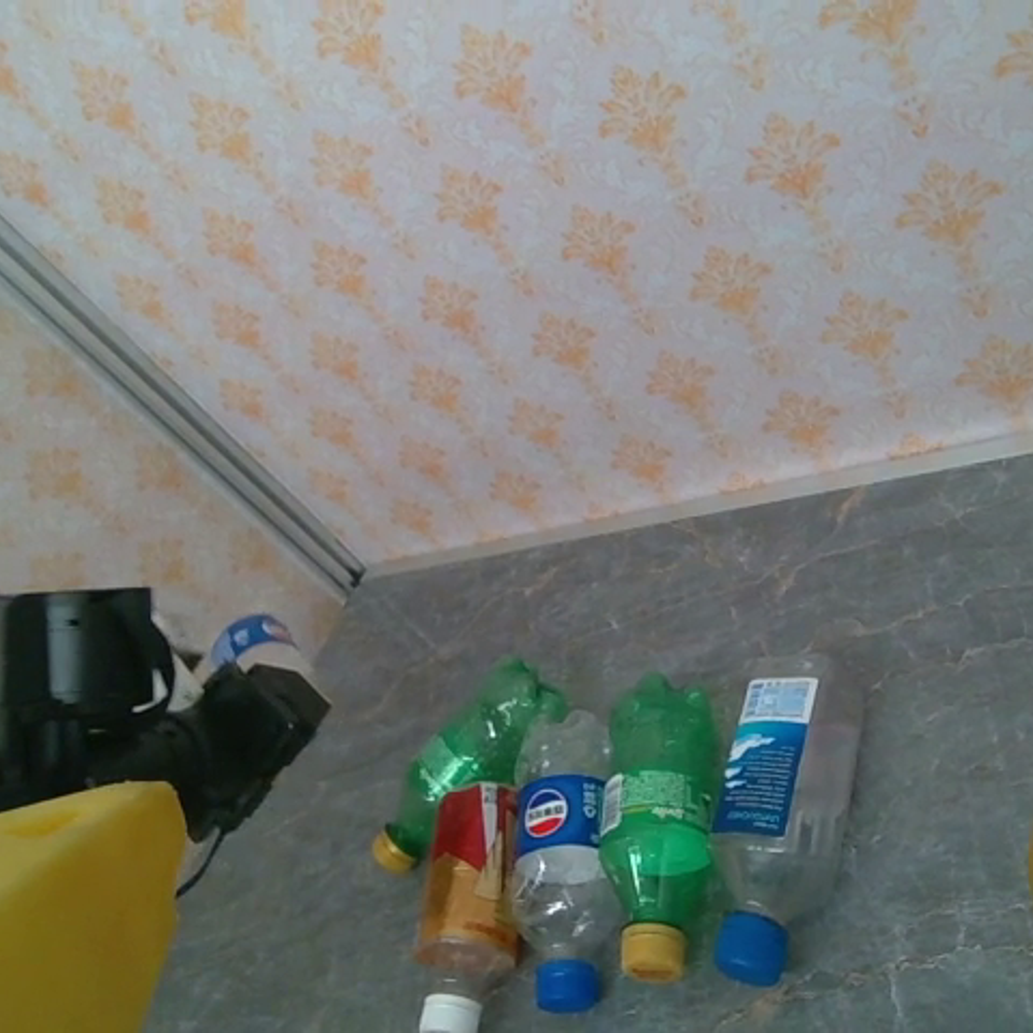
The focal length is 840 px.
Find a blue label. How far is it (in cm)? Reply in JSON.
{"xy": [562, 805], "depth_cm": 46.4}
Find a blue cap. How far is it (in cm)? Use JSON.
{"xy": [754, 941], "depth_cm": 37.1}
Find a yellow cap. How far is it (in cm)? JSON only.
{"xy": [653, 947], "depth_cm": 39.2}
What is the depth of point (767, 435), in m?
0.648
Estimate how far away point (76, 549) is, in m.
0.747
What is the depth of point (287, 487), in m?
0.898
